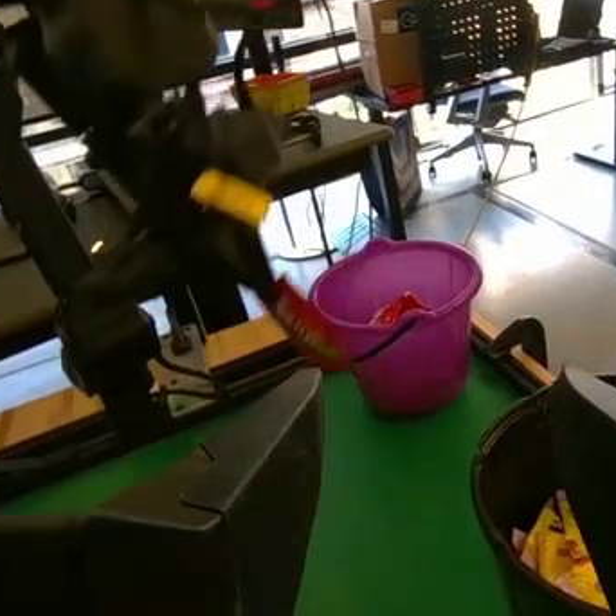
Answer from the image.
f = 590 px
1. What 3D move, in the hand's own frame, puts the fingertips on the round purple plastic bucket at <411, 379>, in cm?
It's 0.9 cm right, 21.1 cm down and 38.4 cm forward.
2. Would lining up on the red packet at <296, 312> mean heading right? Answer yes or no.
no
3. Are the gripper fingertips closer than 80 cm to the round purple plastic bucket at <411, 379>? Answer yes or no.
yes
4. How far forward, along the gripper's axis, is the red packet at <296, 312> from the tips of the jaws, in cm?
Still 32.4 cm.
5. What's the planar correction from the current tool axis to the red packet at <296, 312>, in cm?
The sideways and vertical offset from the gripper's axis to the red packet at <296, 312> is 8.4 cm left and 11.9 cm down.
